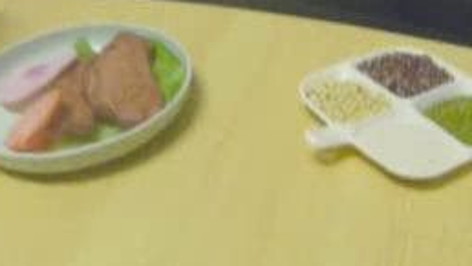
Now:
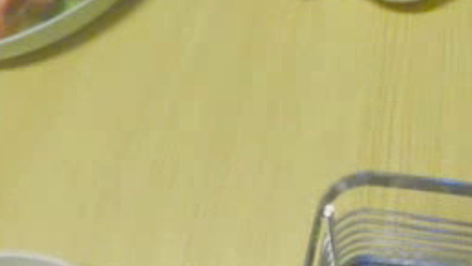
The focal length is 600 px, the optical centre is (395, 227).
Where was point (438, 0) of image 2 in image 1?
[442, 180]
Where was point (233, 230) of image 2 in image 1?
out of view
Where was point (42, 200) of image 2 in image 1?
out of view
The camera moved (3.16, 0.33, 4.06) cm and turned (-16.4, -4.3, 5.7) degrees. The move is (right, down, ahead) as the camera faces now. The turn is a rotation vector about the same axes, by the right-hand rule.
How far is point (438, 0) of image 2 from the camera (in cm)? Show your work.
In image 1: (442, 180)
Lens distortion: too large to triangulate
Depth by eye ≈ 39.4 cm
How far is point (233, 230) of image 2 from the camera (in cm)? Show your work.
In image 1: out of view, so can't triangulate
Depth by eye ≈ 31.4 cm
